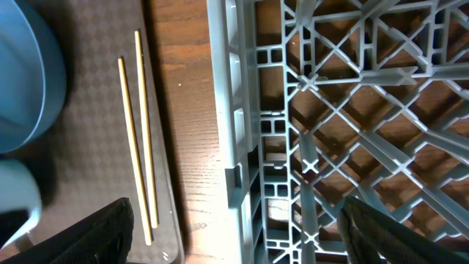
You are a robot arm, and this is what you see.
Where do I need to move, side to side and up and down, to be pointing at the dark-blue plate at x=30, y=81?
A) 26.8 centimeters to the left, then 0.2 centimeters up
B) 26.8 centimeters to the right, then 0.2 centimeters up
A
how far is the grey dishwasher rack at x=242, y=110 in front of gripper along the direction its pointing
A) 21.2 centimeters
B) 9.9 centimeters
B
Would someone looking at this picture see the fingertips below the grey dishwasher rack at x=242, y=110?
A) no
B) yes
B
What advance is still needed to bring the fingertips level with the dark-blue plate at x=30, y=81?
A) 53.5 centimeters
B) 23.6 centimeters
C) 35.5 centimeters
B
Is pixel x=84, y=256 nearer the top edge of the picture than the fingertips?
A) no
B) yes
A
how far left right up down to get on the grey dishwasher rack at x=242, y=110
0.7 centimeters to the right, then 1.0 centimeters up
